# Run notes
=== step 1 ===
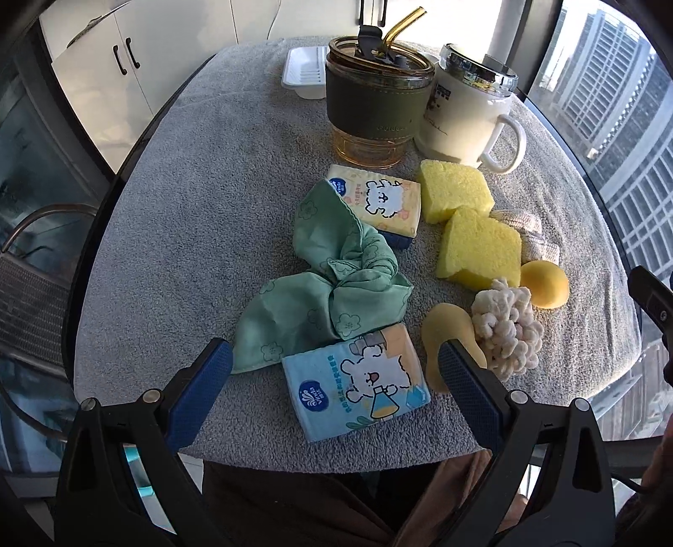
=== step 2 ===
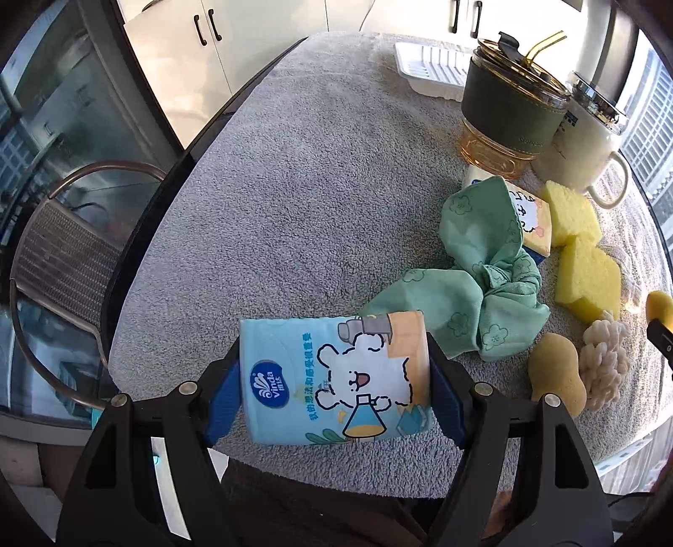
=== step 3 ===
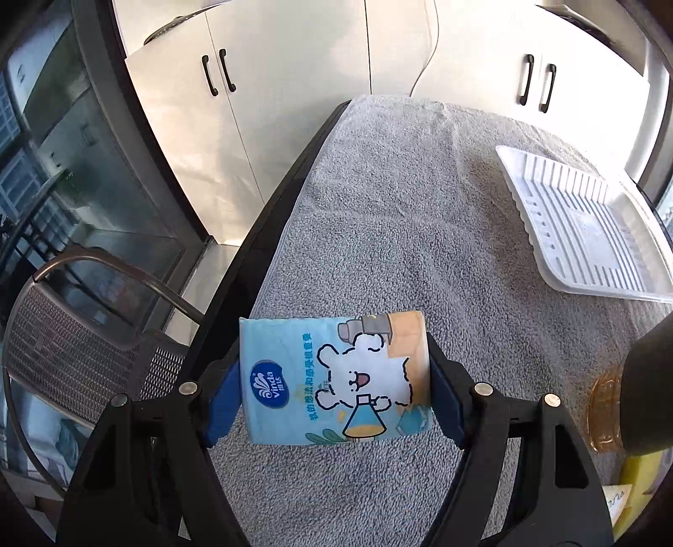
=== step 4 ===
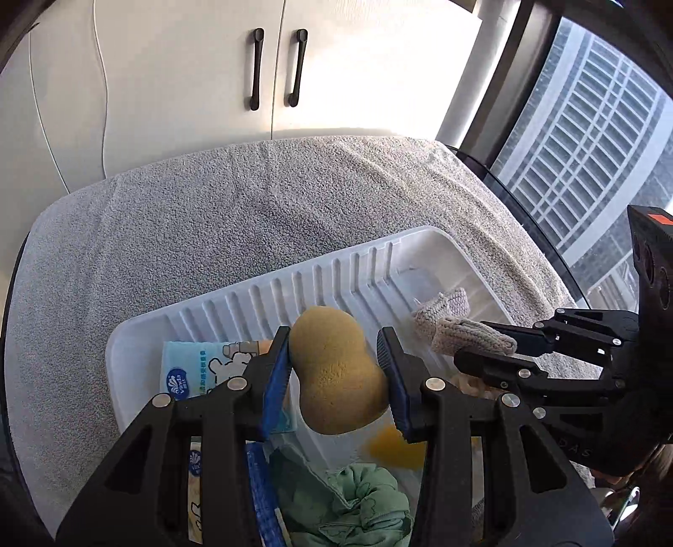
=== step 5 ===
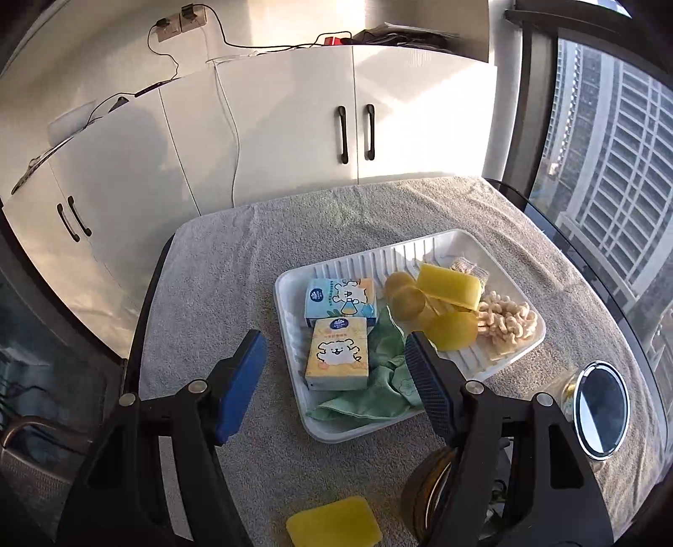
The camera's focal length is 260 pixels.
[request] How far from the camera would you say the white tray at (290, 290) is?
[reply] About 29.3 centimetres.
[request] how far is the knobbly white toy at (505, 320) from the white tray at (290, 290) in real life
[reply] About 24.2 centimetres.
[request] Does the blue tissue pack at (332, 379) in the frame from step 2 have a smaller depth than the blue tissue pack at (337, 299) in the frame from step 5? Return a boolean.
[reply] True
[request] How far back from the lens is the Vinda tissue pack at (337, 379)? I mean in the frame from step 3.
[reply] About 8.7 centimetres.
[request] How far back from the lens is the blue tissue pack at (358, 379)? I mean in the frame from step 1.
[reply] About 12.9 centimetres.
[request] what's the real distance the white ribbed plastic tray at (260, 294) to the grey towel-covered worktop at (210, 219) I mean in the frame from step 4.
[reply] About 10.6 centimetres.
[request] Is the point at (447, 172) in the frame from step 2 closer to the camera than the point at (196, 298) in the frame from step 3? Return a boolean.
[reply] True
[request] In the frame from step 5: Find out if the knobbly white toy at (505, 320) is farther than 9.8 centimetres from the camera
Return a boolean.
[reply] True
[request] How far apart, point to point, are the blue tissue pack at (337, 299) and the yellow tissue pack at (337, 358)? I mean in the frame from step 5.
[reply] About 7.2 centimetres.
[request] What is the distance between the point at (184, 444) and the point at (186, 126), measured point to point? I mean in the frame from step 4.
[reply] About 39.2 centimetres.
